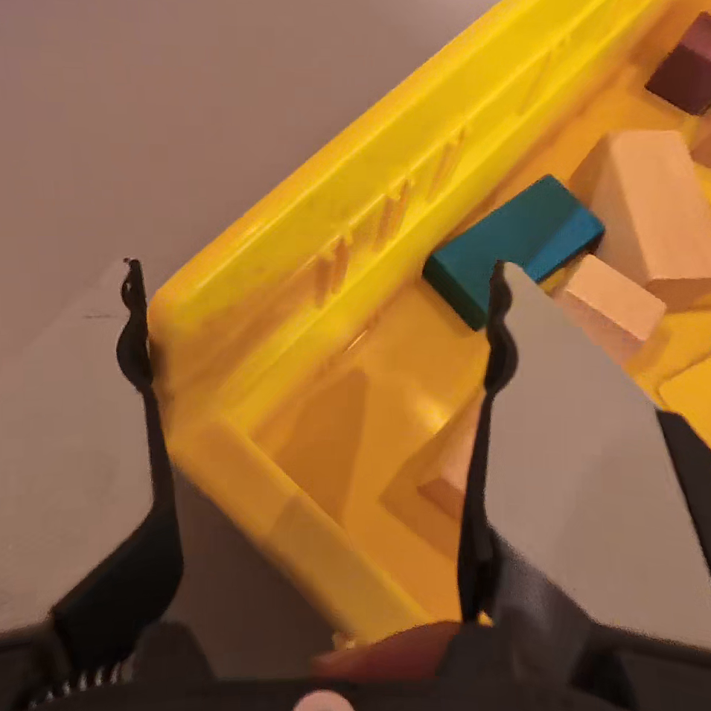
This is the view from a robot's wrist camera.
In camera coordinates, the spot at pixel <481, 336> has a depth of 8.5 in.
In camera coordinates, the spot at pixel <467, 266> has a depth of 8.1 in.
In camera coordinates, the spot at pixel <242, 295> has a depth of 5.0 in.
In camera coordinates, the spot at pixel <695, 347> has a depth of 8.9 in.
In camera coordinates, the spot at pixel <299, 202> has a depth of 4.7 in.
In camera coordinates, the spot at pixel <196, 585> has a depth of 7.0 in.
